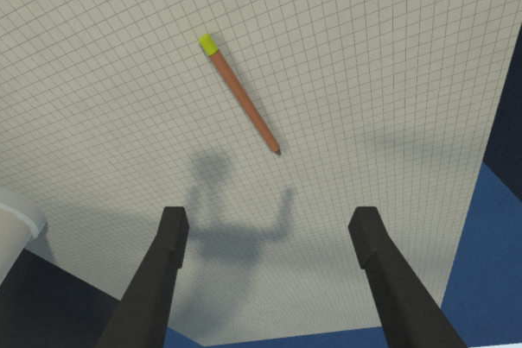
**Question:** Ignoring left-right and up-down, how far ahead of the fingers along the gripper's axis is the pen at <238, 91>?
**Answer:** about 104 millimeters

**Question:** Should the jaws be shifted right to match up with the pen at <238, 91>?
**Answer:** no

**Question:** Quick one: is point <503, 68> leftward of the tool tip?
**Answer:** no

